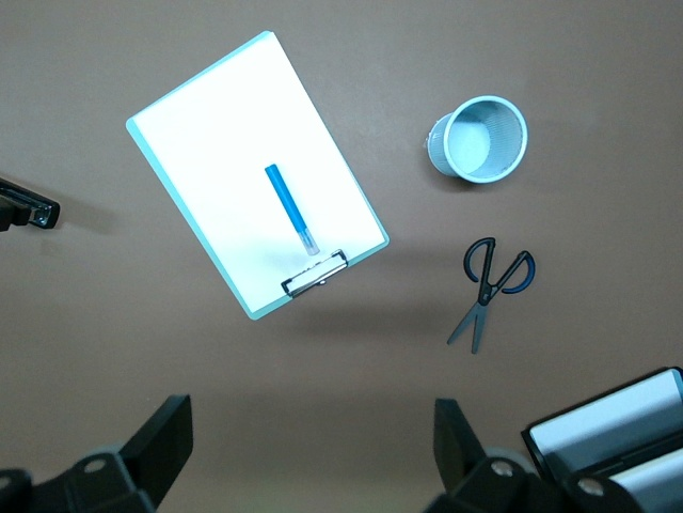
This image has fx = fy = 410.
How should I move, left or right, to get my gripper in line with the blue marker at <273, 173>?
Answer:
Left
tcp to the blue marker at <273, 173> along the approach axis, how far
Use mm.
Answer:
Approximately 380 mm
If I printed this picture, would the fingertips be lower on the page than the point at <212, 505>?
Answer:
No
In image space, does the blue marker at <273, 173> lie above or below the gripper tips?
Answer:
Above
